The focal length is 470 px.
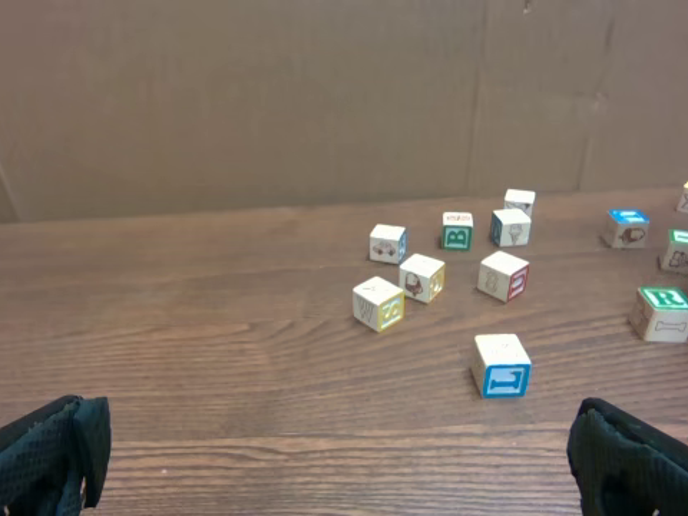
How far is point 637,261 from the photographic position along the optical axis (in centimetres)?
46.9

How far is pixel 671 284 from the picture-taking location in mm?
432

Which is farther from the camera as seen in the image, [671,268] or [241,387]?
[671,268]

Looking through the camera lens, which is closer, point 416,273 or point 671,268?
point 416,273

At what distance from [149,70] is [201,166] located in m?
0.13

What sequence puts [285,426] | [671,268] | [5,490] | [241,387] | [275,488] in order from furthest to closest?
[671,268] > [241,387] > [285,426] > [275,488] > [5,490]

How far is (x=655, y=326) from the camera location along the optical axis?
360mm

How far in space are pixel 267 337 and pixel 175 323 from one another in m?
0.09

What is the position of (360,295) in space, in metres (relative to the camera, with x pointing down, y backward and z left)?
(0.031, -0.385, -0.013)

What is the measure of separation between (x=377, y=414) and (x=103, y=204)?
0.55m

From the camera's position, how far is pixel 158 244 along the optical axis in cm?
54.6

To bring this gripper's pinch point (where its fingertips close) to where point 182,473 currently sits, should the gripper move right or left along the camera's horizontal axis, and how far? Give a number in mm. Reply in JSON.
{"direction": "left", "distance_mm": 92}

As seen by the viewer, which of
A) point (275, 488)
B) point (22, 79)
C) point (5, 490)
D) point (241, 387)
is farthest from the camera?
point (22, 79)

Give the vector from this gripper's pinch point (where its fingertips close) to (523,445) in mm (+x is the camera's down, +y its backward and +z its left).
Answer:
(80, -193, -115)

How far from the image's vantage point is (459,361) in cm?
35.4

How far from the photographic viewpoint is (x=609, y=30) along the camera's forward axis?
0.54 meters

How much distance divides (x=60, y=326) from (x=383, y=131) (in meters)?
0.42

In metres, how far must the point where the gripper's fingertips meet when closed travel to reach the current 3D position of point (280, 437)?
0.22

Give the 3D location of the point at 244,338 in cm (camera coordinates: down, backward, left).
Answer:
(6.8, -38.6, 8.4)

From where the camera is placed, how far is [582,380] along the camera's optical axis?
334 millimetres

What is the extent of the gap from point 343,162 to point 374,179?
0.05 m

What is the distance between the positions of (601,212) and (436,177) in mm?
201

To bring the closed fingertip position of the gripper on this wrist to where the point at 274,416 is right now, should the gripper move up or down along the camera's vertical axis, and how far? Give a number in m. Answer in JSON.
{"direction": "down", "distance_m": 0.073}

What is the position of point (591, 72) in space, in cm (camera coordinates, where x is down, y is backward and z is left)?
(-21.9, -56.1, -29.2)

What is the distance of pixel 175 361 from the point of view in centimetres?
36.3

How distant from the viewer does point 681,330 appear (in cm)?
35.9

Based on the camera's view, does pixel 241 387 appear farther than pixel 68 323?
No
